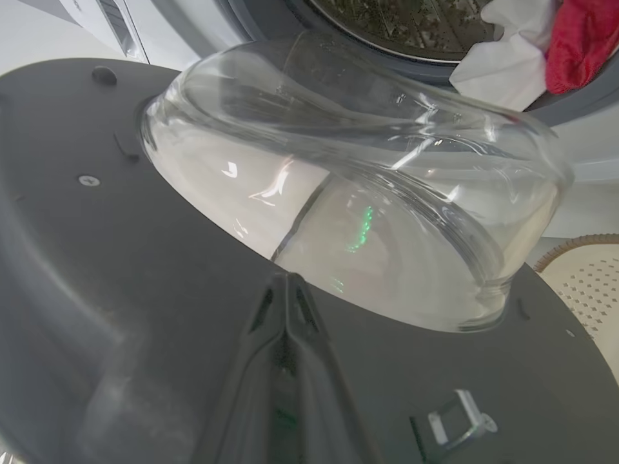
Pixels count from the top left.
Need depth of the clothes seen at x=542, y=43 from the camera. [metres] 0.263 metres.
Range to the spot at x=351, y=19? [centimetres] 36.3 centimetres.
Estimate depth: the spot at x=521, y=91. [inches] 11.1 inches.
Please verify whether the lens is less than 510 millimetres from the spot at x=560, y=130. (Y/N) Y.
